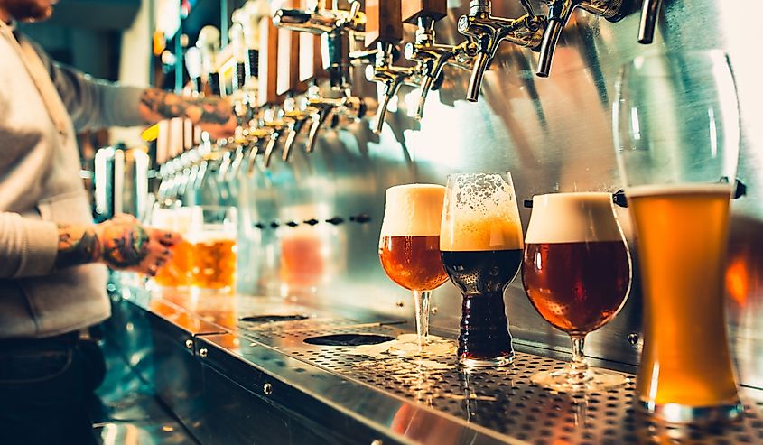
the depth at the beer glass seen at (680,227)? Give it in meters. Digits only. 0.682
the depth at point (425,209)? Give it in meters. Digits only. 0.897
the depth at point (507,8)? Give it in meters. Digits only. 1.010
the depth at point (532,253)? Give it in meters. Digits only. 0.785
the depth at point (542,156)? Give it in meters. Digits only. 0.963
